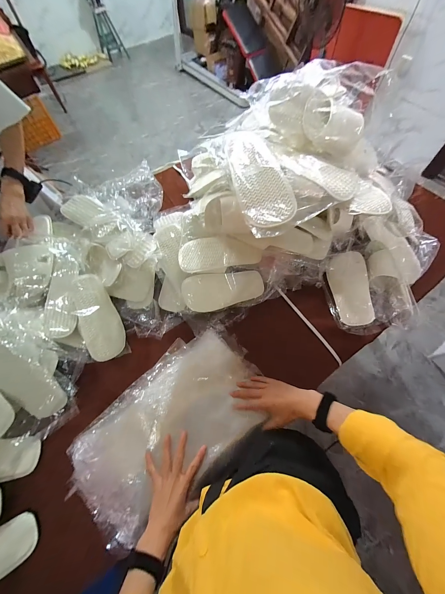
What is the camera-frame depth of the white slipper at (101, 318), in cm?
60.8
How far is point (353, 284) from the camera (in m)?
0.61
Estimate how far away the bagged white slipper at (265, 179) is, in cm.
50.6
